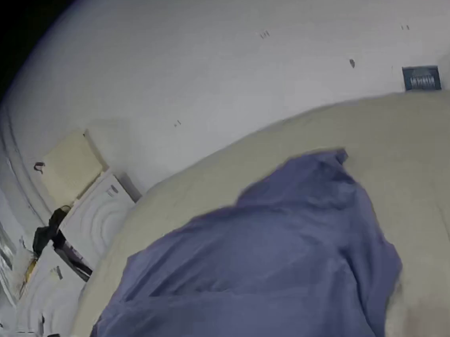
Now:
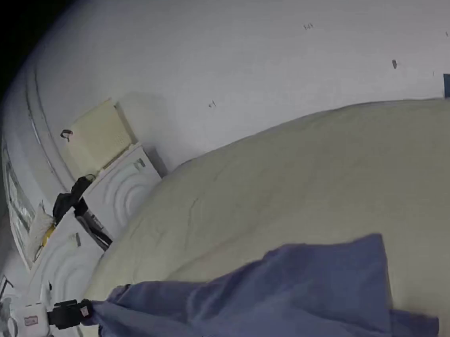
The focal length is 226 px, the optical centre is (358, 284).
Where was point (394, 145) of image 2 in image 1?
[352, 143]
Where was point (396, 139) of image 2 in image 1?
[355, 137]
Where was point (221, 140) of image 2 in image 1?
[189, 158]
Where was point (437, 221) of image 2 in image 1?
[396, 211]
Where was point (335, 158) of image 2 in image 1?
hidden
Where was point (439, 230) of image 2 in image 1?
[398, 220]
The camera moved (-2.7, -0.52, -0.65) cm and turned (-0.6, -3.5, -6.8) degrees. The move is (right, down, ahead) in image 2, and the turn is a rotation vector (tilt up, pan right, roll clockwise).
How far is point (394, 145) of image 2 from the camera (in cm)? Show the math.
Match in image 1: (352, 143)
Lens distortion: too large to triangulate
Depth ~ 41.9 cm
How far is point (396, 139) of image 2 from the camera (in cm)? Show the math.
Match in image 1: (355, 137)
Lens distortion: too large to triangulate
Depth ~ 43.8 cm
